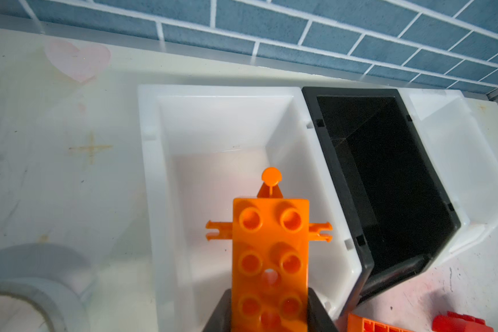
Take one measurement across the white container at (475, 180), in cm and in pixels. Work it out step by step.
True size: about 18.5 cm
Edge pixels: (448, 90), (477, 243)
Size in pixels = sqrt((477 - 448)^2 + (243 - 90)^2) = 156 px
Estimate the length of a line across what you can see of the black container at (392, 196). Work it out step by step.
True size: about 18.5 cm
Edge pixels: (362, 89), (414, 275)
Size in pixels = sqrt((414 - 362)^2 + (275 - 89)^2) = 193 px
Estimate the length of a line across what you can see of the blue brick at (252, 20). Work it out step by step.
True size: about 11.5 cm
Edge pixels: (217, 11), (301, 34)
Size in pixels = sqrt((301 - 217)^2 + (34 - 11)^2) = 87 px
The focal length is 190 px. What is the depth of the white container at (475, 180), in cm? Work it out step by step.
Depth = focal length * true size / size in pixels = 190 * 18.5 / 156 = 22.5 cm
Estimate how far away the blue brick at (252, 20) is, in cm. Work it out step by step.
Depth = focal length * true size / size in pixels = 190 * 11.5 / 87 = 25.1 cm
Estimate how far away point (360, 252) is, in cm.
13.4
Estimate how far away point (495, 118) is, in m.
0.43
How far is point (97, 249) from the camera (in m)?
0.15
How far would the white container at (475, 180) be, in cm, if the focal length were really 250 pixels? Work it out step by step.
Depth = focal length * true size / size in pixels = 250 * 18.5 / 156 = 29.6 cm
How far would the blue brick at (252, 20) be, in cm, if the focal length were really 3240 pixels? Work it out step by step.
Depth = focal length * true size / size in pixels = 3240 * 11.5 / 87 = 428.3 cm
